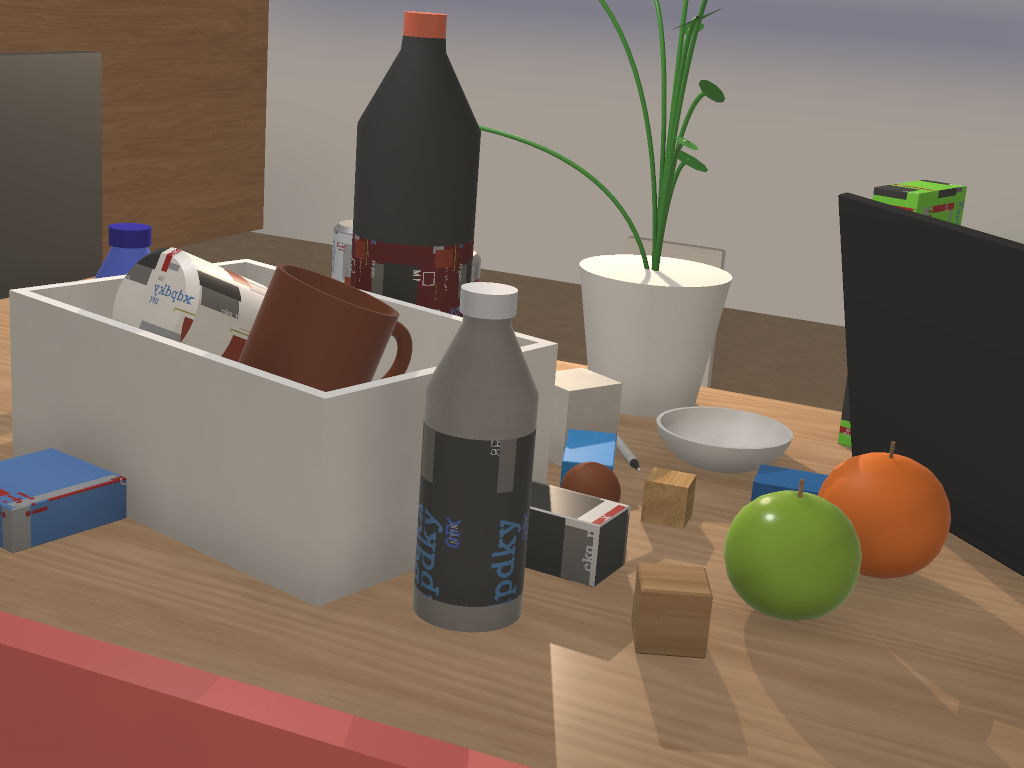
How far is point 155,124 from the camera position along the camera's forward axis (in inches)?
225.58

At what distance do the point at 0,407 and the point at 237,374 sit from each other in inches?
14.41

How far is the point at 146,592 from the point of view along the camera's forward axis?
793mm

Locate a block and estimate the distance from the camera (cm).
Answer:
(668, 498), 94.2 cm

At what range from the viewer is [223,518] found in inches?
32.75

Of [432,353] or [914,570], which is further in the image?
[432,353]

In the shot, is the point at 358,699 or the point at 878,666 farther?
the point at 878,666

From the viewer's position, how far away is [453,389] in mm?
745

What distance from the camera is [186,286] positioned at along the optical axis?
91.2cm

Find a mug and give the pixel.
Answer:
(323, 332)

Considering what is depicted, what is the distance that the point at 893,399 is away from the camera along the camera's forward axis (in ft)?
3.281

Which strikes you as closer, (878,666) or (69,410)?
(878,666)

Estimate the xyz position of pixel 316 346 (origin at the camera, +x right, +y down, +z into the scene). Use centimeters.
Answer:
(-11.4, -2.2, 83.6)

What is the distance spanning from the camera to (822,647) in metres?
0.789

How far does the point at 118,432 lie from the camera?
2.905ft

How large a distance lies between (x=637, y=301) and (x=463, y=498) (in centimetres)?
42.5

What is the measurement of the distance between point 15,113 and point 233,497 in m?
0.715

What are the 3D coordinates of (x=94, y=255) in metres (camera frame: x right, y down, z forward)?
(-0.442, -0.136, 1.520)

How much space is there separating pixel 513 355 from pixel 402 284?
0.275 m
